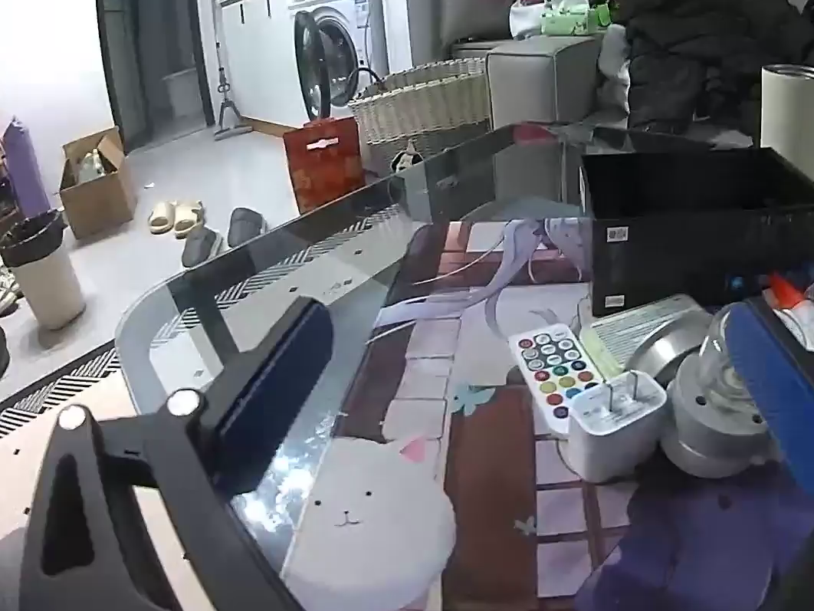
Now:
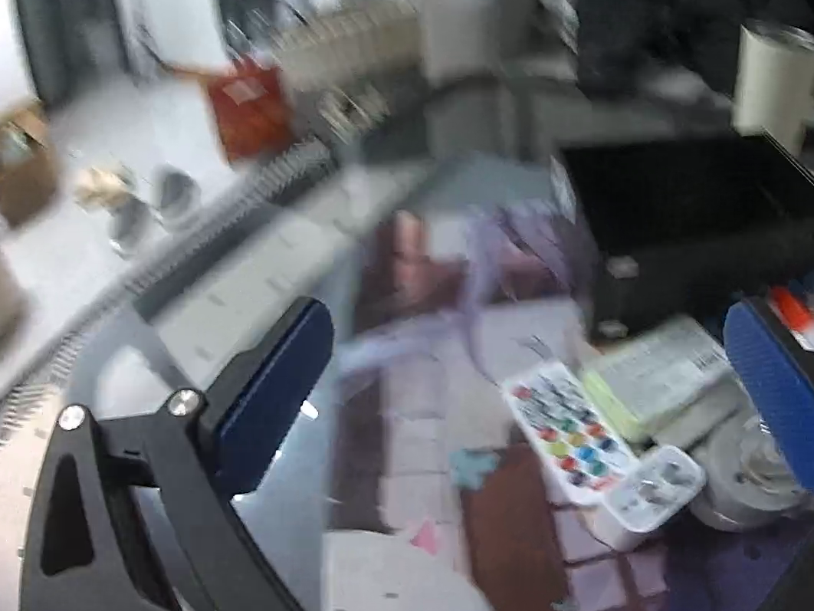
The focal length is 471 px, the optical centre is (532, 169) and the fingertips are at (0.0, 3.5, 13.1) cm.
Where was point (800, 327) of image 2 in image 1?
[793, 308]
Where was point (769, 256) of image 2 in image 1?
[756, 240]
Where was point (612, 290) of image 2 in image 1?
[608, 256]
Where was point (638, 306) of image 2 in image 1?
[637, 279]
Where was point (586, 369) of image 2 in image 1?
[586, 330]
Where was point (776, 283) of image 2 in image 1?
[773, 272]
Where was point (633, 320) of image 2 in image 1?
[632, 292]
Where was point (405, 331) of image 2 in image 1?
[436, 298]
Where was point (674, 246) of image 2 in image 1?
[664, 213]
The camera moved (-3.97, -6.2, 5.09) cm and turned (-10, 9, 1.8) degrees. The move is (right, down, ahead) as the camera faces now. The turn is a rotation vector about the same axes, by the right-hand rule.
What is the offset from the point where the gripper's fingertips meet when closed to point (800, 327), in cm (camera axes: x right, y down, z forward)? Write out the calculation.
In image 1: (793, 308)
Lens distortion: too large to triangulate
Depth by eye: about 24.1 cm
Right of the camera: about 16.3 cm
Down from the camera: about 9.6 cm
Offset = (right, down, depth) - fingertips = (16.3, 9.6, 24.1) - (0.0, 3.5, 13.1) = (16.3, 6.1, 11.0) cm
Would closing now pinch that exact spot? no
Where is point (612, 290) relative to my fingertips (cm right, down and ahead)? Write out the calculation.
In image 1: (608, 256)
Lens distortion: small
With the camera's turn undone = (608, 256) rotated by (10, -9, -1.8) degrees = (534, 171)
Shift in y = 171 - 290 = -119 px
Pixels from centre = 171 - 169 = 2 px
Depth = (focal length * move down - pixels from centre * move ahead) / shift = (471 * (-6.2) - 2 * 5.09) / (-119) = (-2920.2 - 10.18) / (-119) = -2930.38 / (-119) = 24.6 cm
Right of the camera: about 4.3 cm
Down from the camera: about 6.5 cm
Offset = (right, down, depth) - fingertips = (4.3, 6.5, 24.6) - (0.0, 3.5, 13.1) = (4.3, 3.0, 11.5) cm
Would closing now pinch that exact spot? no
